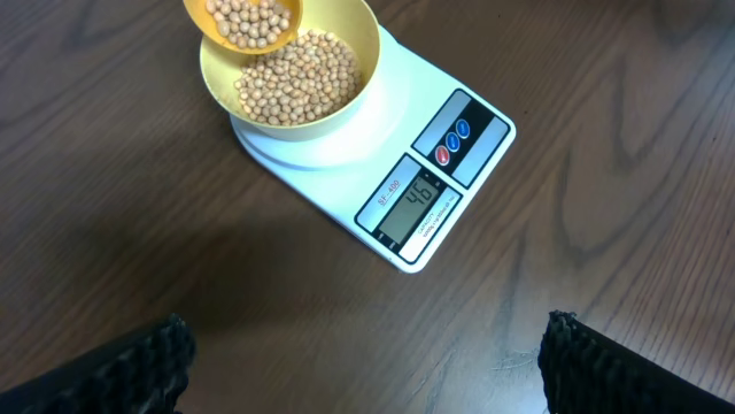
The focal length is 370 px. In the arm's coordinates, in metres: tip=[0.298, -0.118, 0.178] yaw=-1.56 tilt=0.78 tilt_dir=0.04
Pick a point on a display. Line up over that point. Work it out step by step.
Display: pixel (419, 196)
Going straight down, the gripper lands at: (373, 334)
Error right in the picture ≈ 0.034 m
Error up in the picture ≈ 0.099 m
Picture right, in the arm's axes = (cos(yaw), sin(yaw)) = (cos(-1.56), sin(-1.56)) = (0.011, -1.000)
Picture up, in the arm's axes = (-sin(yaw), cos(yaw)) = (1.000, 0.011)
Move = error right · picture right + error up · picture up = 0.034 · (0.011, -1.000) + 0.099 · (1.000, 0.011) = (0.099, -0.033) m
New position = tip + move = (0.298, -0.118) + (0.099, -0.033) = (0.397, -0.151) m
Distance to move = √(0.099² + (-0.033)²) = 0.104 m
Lined up to begin with (within 0.02 m)? 0.104 ≥ 0.02, so no
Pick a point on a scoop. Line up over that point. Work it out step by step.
Scoop: pixel (271, 47)
Going straight down, the gripper lands at: (373, 334)
Error right in the picture ≈ -0.065 m
Error up in the picture ≈ 0.173 m
Picture right, in the arm's axes = (cos(yaw), sin(yaw)) = (cos(-1.56), sin(-1.56)) = (0.011, -1.000)
Picture up, in the arm's axes = (-sin(yaw), cos(yaw)) = (1.000, 0.011)
Move = error right · picture right + error up · picture up = -0.065 · (0.011, -1.000) + 0.173 · (1.000, 0.011) = (0.172, 0.067) m
New position = tip + move = (0.298, -0.118) + (0.172, 0.067) = (0.470, -0.051) m
Distance to move = √(0.172² + 0.067²) = 0.185 m
Lined up to begin with (within 0.02 m)? 0.185 ≥ 0.02, so no
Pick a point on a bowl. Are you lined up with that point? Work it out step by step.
Bowl: pixel (342, 17)
Going straight down, the gripper lands at: (373, 334)
Error right in the picture ≈ -0.024 m
Error up in the picture ≈ 0.219 m
Picture right, in the arm's axes = (cos(yaw), sin(yaw)) = (cos(-1.56), sin(-1.56)) = (0.011, -1.000)
Picture up, in the arm's axes = (-sin(yaw), cos(yaw)) = (1.000, 0.011)
Move = error right · picture right + error up · picture up = -0.024 · (0.011, -1.000) + 0.219 · (1.000, 0.011) = (0.219, 0.026) m
New position = tip + move = (0.298, -0.118) + (0.219, 0.026) = (0.517, -0.092) m
Distance to move = √(0.219² + 0.026²) = 0.221 m
Lined up (within 0.02 m)? 0.221 ≥ 0.02, so no
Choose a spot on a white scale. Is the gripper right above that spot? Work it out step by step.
White scale: pixel (394, 178)
Going straight down, the gripper lands at: (373, 334)
Error right in the picture ≈ 0.015 m
Error up in the picture ≈ 0.111 m
Picture right, in the arm's axes = (cos(yaw), sin(yaw)) = (cos(-1.56), sin(-1.56)) = (0.011, -1.000)
Picture up, in the arm's axes = (-sin(yaw), cos(yaw)) = (1.000, 0.011)
Move = error right · picture right + error up · picture up = 0.015 · (0.011, -1.000) + 0.111 · (1.000, 0.011) = (0.111, -0.014) m
New position = tip + move = (0.298, -0.118) + (0.111, -0.014) = (0.409, -0.132) m
Distance to move = √(0.111² + (-0.014)²) = 0.112 m
Lined up (within 0.02 m)? 0.112 ≥ 0.02, so no
